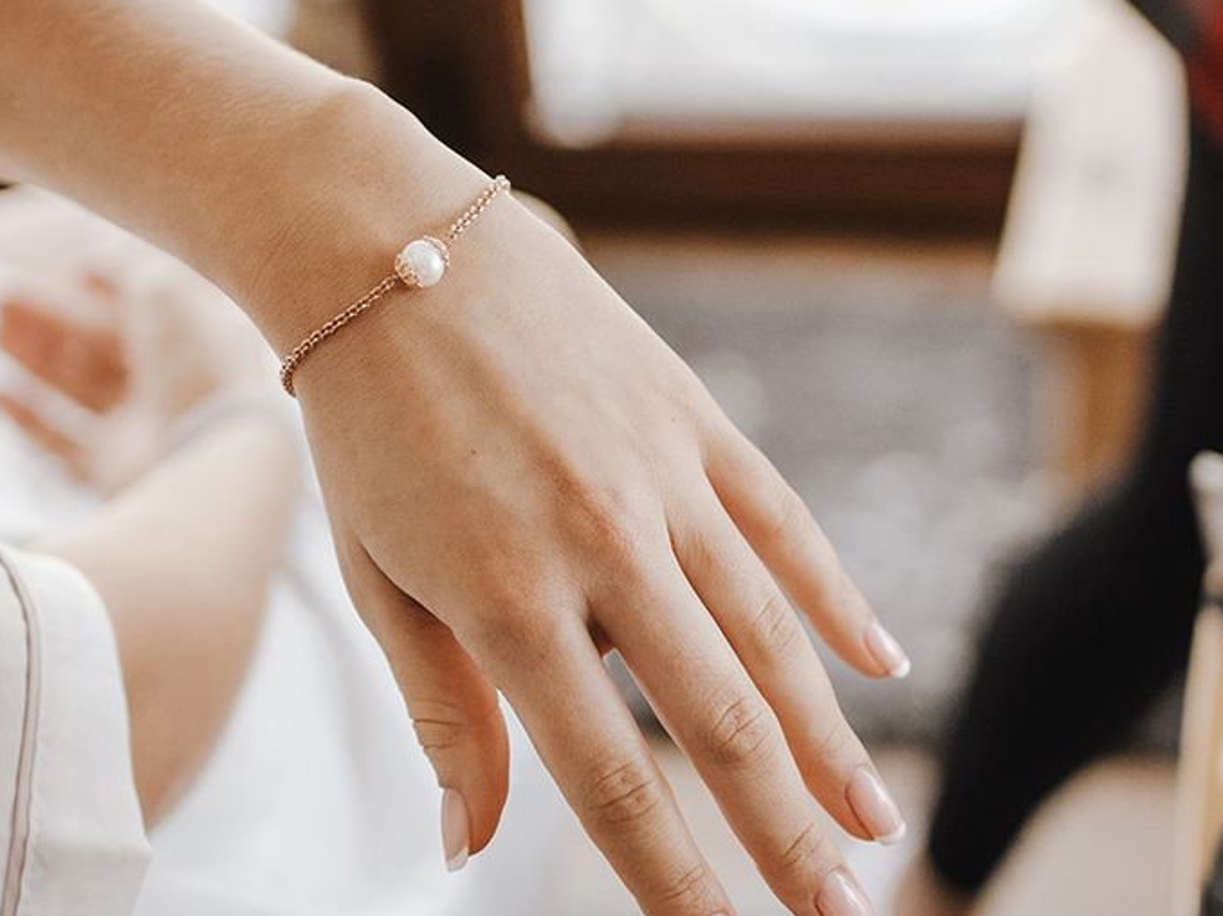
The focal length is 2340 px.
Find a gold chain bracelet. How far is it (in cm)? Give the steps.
Location: (404, 273)
Edge pixels: (280, 375), (509, 184)
Apparent span = √((509 − 280)² + (375 − 184)²) = 298 px
Actual span ≈ 6.2 cm
Depth = focal length × actual span ÷ apparent span = 2340 × 6.2 ÷ 298 = 48.7 cm
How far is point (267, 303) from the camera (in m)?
0.495
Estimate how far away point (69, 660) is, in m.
0.492
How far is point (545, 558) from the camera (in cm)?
47.3
